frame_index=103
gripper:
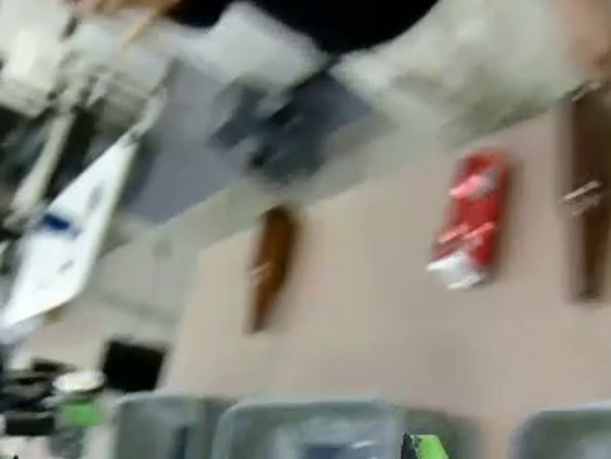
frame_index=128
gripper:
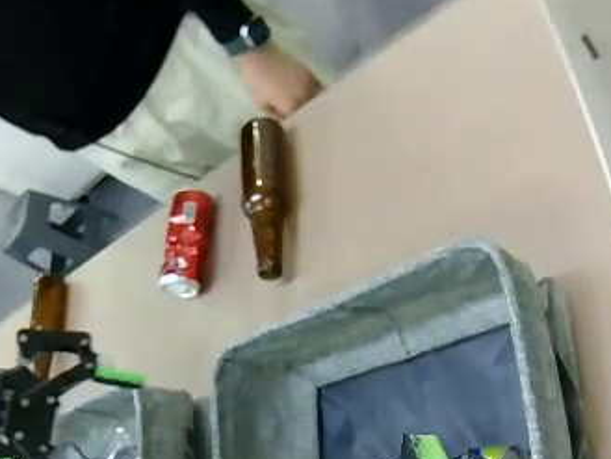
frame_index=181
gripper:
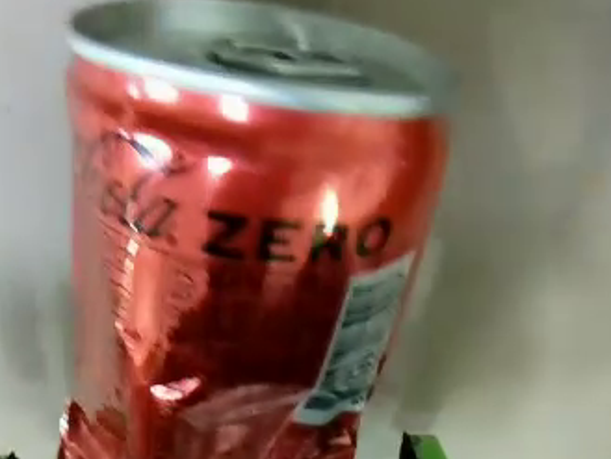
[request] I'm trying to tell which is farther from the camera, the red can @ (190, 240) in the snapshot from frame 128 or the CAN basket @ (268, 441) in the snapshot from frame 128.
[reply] Farther: the red can
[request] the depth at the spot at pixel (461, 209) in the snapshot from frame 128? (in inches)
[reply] It's roughly 23 inches from the lens.
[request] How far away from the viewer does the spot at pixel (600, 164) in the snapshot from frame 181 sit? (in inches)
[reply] Approximately 5 inches.
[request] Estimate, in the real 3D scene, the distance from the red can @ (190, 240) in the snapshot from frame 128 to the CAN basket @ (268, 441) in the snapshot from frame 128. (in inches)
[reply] Approximately 12 inches.
